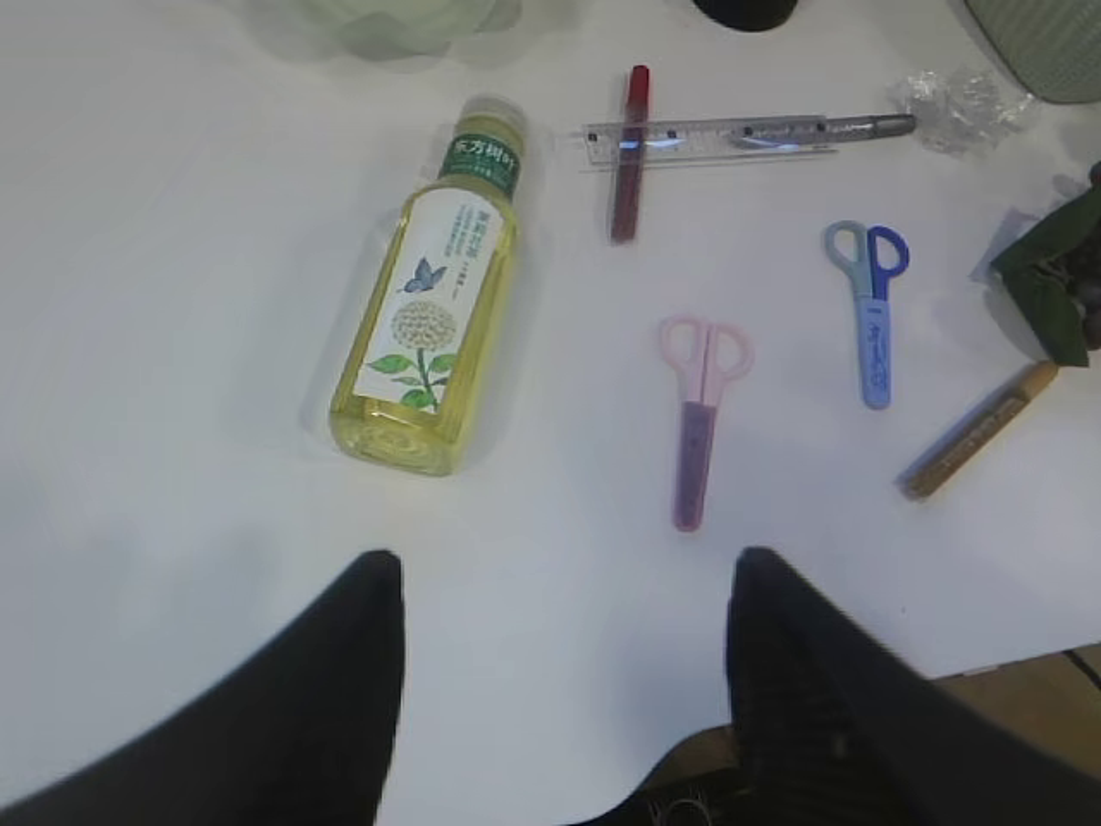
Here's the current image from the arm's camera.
Q1. Relative to the camera, where is the scissors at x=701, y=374? Axes are x right, y down, z forward; units are centimetres.
A1. (8.2, -0.5, 46.4)

Q2. Tell me the x, y and z of the bottle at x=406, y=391 as seen from the camera, in centimetres, with x right, y down, z forward.
A2. (-6.3, 0.3, 36.7)

